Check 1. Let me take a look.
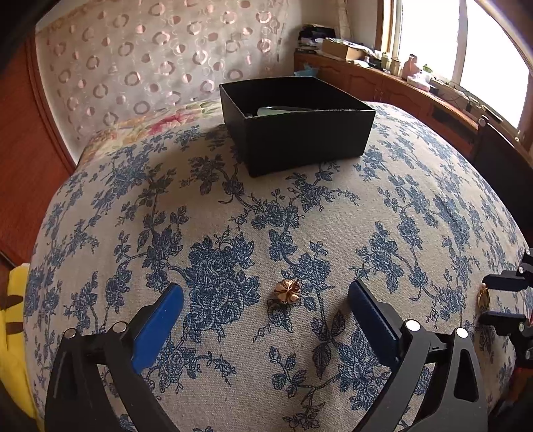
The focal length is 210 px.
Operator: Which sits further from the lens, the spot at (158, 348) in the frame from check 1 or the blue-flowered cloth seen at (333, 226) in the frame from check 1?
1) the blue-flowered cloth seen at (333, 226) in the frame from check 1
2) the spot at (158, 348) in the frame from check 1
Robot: 1)
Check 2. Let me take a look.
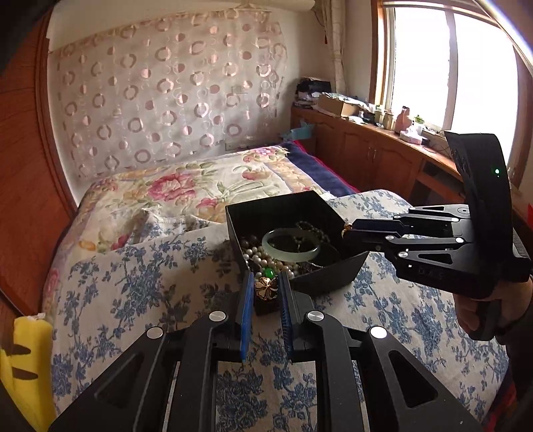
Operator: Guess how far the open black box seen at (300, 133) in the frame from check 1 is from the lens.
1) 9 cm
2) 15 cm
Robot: 2)
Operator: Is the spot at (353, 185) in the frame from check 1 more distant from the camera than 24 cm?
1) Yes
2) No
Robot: 2)
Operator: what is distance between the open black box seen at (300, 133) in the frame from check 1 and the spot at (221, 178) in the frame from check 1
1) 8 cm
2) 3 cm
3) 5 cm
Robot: 1)
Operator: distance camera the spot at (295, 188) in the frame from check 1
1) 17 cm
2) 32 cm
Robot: 1)
